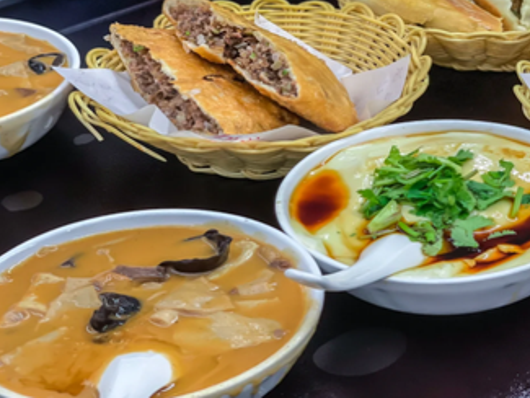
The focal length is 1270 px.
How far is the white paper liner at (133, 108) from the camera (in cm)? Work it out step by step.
Edges: (54, 70), (404, 84)
Actual size: about 21.2 cm
Apparent size = sqrt((404 - 54)^2 + (84 - 70)^2) = 350 px
Depth = focal length * actual size / apparent size = 1270 * 21.2 / 350 = 76.9 cm
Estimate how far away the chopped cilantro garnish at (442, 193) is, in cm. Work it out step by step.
Edges: (358, 191), (522, 199)
Actual size: about 8.2 cm
Apparent size = sqrt((522 - 358)^2 + (199 - 191)^2) = 164 px
Depth = focal length * actual size / apparent size = 1270 * 8.2 / 164 = 63.5 cm
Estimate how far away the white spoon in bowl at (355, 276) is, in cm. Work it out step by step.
Edges: (301, 283), (421, 243)
Actual size: about 5.7 cm
Apparent size = sqrt((421 - 301)^2 + (283 - 243)^2) = 126 px
Depth = focal length * actual size / apparent size = 1270 * 5.7 / 126 = 57.5 cm
